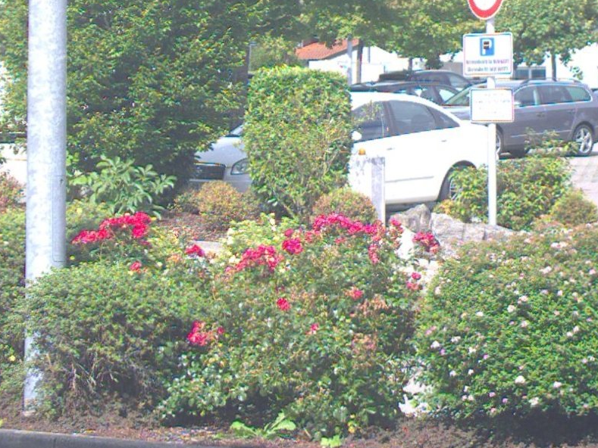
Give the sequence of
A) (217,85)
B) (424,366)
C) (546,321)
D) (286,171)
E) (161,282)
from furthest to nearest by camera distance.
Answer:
1. (217,85)
2. (286,171)
3. (161,282)
4. (424,366)
5. (546,321)

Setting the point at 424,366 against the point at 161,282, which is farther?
the point at 161,282

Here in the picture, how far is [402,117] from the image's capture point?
24923 mm

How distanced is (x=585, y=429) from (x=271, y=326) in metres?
1.38

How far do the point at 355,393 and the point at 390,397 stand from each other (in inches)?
9.7

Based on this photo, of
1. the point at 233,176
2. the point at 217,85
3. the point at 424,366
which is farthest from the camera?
the point at 233,176

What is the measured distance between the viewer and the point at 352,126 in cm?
2513

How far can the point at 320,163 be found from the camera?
83.0 ft

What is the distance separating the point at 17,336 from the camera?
13.0 meters

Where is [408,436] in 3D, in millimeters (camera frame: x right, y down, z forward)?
(452, 877, 10850)

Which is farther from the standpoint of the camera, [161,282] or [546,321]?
[161,282]

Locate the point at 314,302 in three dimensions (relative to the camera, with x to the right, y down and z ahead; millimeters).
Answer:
(69, 353, 11775)

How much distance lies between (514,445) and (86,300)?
2.13m

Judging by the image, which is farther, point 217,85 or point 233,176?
point 233,176

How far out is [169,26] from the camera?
2624 cm

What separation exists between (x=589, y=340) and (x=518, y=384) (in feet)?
1.11

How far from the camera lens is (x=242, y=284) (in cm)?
1179

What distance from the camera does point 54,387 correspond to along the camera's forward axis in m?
12.1

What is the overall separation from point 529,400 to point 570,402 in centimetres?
21

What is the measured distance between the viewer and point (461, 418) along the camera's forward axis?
428 inches

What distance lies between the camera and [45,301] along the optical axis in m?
12.7

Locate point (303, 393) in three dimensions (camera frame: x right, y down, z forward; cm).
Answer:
(2, 71, 1099)

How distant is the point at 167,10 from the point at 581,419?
16340 millimetres
